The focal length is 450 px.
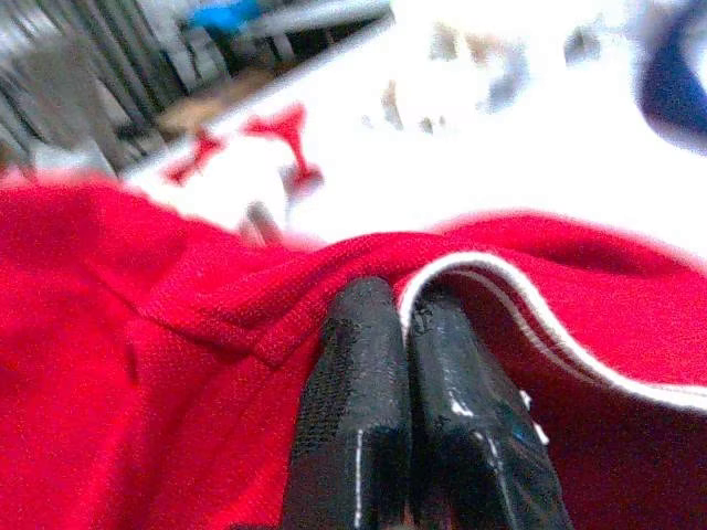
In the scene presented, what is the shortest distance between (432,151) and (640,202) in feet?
0.575

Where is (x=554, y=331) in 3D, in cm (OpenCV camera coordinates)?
(3.4, 1.1, 7.6)

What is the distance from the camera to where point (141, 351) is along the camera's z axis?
102mm

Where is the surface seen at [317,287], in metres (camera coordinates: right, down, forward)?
(-0.008, 0.005, 0.099)

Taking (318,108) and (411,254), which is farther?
(318,108)

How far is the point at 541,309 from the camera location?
0.076m

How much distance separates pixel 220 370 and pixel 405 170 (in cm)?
30.6

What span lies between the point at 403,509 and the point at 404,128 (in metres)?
0.419

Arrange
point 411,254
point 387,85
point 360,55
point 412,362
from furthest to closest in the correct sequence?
point 360,55
point 387,85
point 411,254
point 412,362

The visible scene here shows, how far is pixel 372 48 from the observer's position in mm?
715

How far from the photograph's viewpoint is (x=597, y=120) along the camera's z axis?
13.88 inches

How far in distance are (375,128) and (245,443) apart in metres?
0.411

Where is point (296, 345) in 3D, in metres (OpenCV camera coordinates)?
(-0.013, 0.018, 0.101)

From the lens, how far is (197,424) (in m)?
0.105

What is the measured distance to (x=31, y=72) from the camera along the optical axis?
1119 millimetres

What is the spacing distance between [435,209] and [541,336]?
0.843 ft

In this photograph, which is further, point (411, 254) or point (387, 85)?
point (387, 85)

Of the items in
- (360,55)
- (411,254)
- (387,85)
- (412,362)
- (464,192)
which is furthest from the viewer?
(360,55)

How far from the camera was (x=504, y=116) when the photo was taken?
0.404m

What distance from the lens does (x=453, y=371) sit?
64mm

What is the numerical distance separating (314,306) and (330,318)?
2.4cm

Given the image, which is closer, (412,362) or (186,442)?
(412,362)

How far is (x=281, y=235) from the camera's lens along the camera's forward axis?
0.342 m
